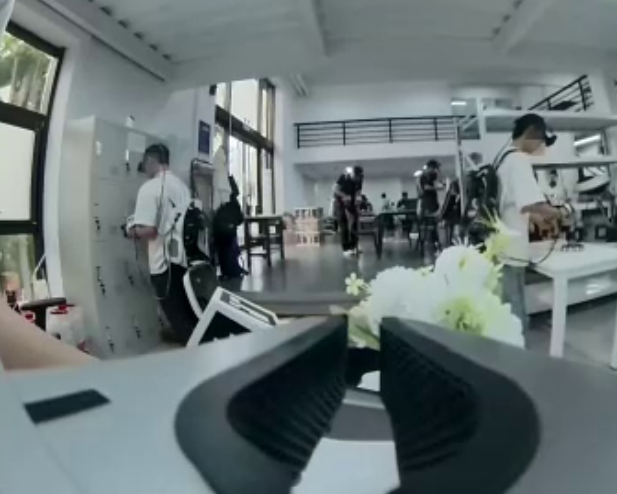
<question>Find the real distance, not the image one, between pixel x=445, y=149 and pixel x=202, y=109. [metres] No need to be exact.</question>
<answer>4.0</answer>
<question>Find the real distance, not the image one, between pixel x=456, y=105 and pixel x=392, y=33. [metres] No need to be exact.</question>
<answer>2.4</answer>
<question>Find the real distance, not the image one, between pixel x=583, y=191 and pixel x=454, y=15. [metres] No need to be exact.</question>
<answer>2.2</answer>
<question>Estimate the distance from the camera to pixel x=583, y=191. [metres] No need to be exact.</question>
<answer>1.8</answer>
<question>Farther one, pixel x=445, y=149 or pixel x=392, y=33?</question>
<answer>pixel x=445, y=149</answer>
